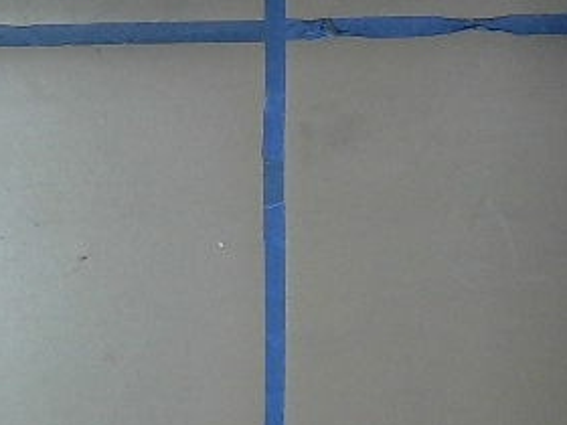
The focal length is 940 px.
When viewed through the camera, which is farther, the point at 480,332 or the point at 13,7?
the point at 480,332

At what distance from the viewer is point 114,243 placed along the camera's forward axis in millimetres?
460

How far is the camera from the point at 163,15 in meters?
0.43

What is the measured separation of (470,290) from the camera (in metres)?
0.48

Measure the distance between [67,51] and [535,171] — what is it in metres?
0.23

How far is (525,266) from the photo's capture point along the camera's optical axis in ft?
1.57

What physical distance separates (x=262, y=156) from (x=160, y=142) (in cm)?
5.0

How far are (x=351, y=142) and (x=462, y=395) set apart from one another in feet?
0.47

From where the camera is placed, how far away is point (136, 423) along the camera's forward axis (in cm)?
48.6

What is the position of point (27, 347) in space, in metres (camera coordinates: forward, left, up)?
(0.471, 0.129, -0.068)

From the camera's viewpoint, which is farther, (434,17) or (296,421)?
(296,421)

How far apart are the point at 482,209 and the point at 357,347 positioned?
93 mm

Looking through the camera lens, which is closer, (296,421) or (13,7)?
(13,7)

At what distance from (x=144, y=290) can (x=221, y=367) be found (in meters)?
0.06

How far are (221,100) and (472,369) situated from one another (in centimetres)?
18.6

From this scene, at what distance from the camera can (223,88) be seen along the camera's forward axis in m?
0.44

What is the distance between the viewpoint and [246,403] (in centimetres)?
48.7

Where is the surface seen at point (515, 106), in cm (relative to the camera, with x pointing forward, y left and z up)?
(45.6, -11.0, 5.1)

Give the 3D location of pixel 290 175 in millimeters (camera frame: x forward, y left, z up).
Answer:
(457, -3, 18)

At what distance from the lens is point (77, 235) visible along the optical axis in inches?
18.03

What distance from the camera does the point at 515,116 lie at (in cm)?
45.7
